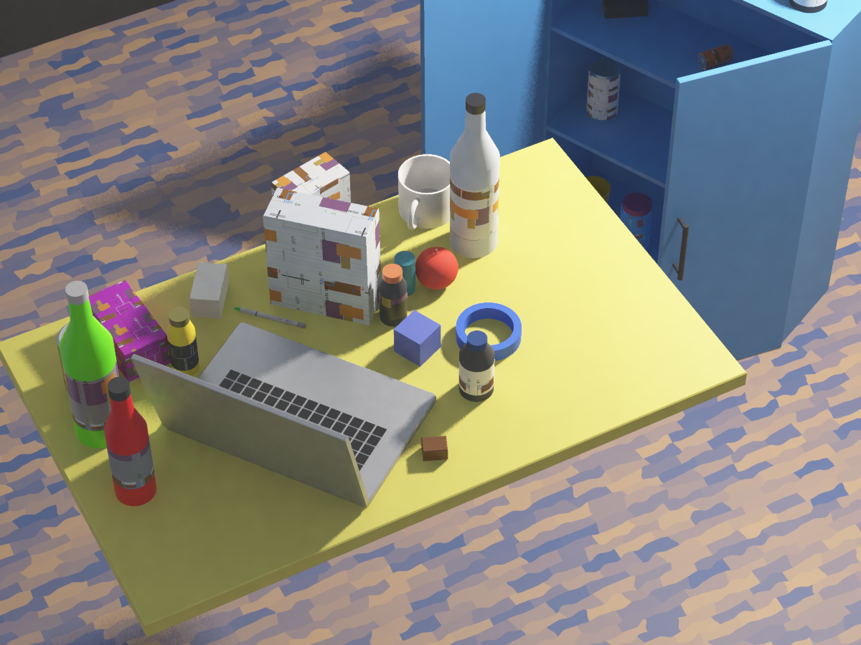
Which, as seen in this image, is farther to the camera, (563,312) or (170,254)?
(170,254)

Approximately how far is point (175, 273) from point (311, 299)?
4.615ft

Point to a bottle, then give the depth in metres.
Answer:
[392,296], 3.361 metres

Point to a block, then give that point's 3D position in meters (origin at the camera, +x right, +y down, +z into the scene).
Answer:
(434, 448), at (0.006, 0.182, 3.220)

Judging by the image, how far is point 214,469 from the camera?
322.4 centimetres

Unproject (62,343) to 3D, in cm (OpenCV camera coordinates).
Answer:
(-51.6, 3.0, 312.2)

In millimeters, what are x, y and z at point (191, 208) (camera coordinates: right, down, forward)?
(-527, -252, 4898)

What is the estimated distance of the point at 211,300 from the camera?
133.63 inches

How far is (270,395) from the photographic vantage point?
3.30 m

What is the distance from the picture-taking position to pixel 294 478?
320.5cm

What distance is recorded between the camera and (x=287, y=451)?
3.12 metres

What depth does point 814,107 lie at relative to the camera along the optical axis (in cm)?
410.8

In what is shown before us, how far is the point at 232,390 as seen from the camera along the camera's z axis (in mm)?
3309

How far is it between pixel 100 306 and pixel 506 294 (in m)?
0.62

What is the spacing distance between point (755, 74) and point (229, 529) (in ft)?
4.64

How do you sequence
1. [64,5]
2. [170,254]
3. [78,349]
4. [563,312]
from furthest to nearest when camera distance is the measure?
[64,5] → [170,254] → [563,312] → [78,349]

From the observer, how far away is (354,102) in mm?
5129

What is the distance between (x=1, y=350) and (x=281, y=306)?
43.1cm

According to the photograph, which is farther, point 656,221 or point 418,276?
point 656,221
